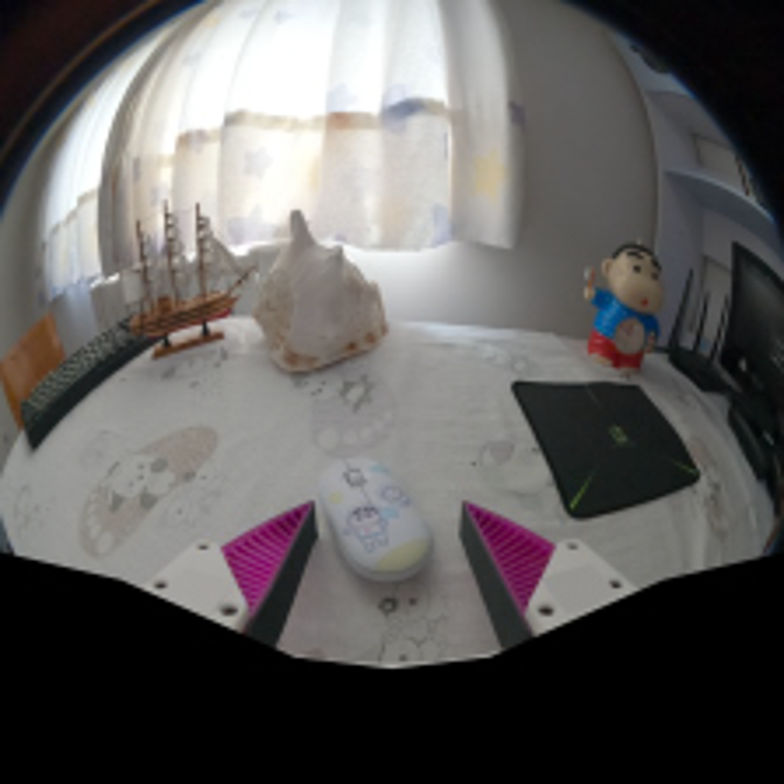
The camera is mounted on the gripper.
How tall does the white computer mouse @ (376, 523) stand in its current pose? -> 2.7 cm
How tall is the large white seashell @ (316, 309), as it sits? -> 13.9 cm
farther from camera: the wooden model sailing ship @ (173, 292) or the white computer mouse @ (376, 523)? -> The wooden model sailing ship
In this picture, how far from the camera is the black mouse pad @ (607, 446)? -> 27.0 cm
